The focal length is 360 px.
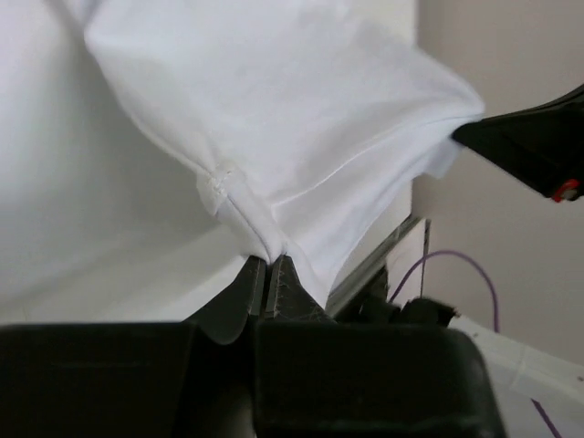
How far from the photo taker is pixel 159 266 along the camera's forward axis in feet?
0.986

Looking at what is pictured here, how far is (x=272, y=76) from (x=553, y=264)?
66.7cm

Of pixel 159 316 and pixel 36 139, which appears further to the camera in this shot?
pixel 159 316

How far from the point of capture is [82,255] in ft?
0.818

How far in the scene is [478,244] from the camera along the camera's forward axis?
752 millimetres

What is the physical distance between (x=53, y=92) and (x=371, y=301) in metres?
0.535

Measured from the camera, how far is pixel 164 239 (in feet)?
0.982

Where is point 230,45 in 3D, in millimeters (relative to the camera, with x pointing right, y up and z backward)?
(-43, 140, -282)

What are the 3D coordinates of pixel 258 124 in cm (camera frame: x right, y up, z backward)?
(-2.1, 7.9, -28.7)

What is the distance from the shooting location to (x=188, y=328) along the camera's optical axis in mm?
41

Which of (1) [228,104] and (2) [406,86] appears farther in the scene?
(2) [406,86]

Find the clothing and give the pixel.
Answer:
[292,137]

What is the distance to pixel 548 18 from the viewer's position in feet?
1.792

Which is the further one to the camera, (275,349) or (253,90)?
(253,90)

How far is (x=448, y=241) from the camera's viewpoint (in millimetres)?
793

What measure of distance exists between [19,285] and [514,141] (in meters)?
0.372

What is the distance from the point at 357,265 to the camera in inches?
23.59

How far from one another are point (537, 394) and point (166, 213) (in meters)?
0.501
